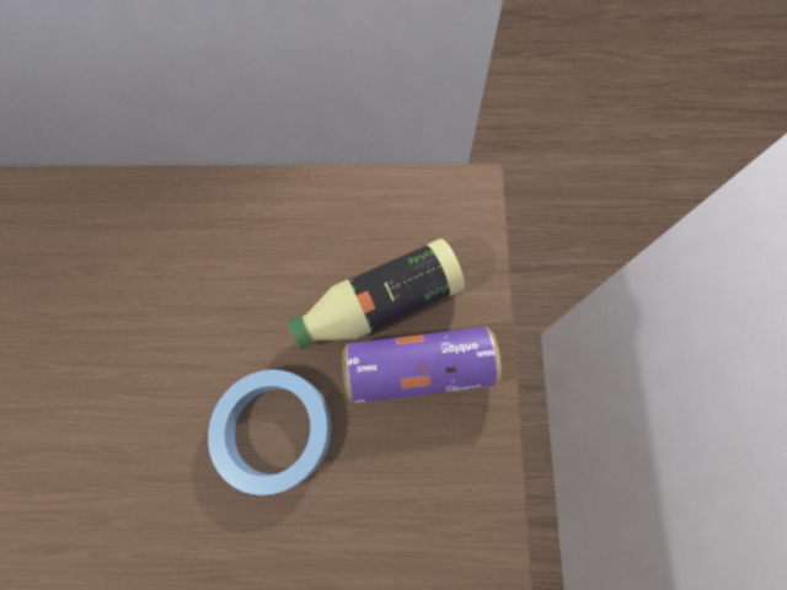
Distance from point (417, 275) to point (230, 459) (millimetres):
227
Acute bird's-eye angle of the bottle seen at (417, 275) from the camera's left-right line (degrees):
25
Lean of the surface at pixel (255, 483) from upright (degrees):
90
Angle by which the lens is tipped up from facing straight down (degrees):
18
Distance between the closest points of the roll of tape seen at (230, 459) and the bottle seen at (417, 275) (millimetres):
23
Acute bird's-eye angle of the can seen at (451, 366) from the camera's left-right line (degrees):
7
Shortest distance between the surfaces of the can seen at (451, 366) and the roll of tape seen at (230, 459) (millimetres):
23
